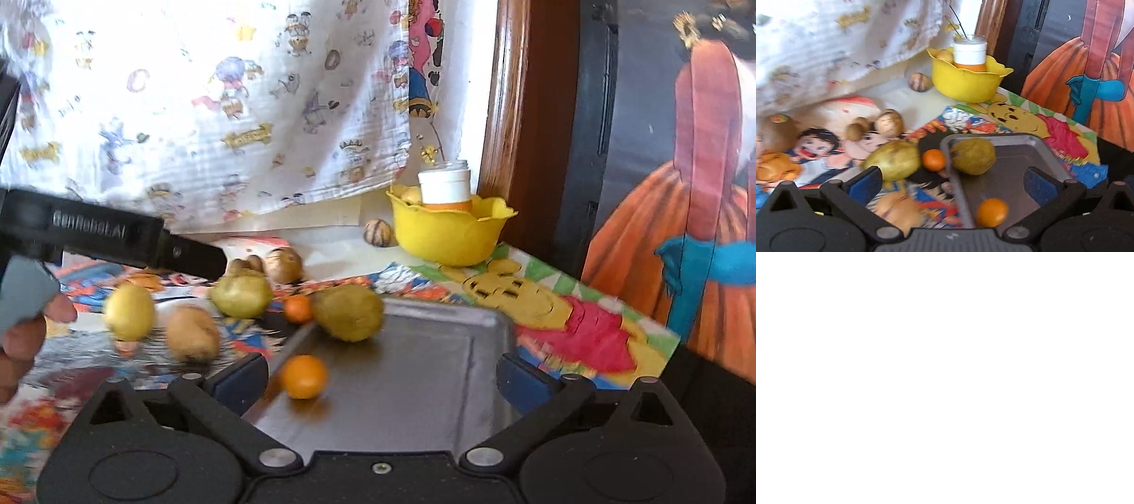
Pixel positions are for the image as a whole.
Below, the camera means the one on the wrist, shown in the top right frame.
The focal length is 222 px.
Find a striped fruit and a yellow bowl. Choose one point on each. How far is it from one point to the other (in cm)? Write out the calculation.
Striped fruit: pixel (918, 83), depth ≈ 53.7 cm
Yellow bowl: pixel (969, 80), depth ≈ 48.9 cm
Difference across the image ≈ 12.0 cm
Depth difference = 53.7 - 48.9 = 4.8 cm
Straight-line distance = sqrt(difference across the image^2 + depth difference^2) = sqrt(12.0^2 + 4.8^2) = 12.9 cm
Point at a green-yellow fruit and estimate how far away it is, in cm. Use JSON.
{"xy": [973, 155], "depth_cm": 29.7}
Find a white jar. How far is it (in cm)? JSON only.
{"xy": [970, 51], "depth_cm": 49.7}
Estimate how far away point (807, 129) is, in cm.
30.9
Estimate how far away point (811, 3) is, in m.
0.208
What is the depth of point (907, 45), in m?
0.463
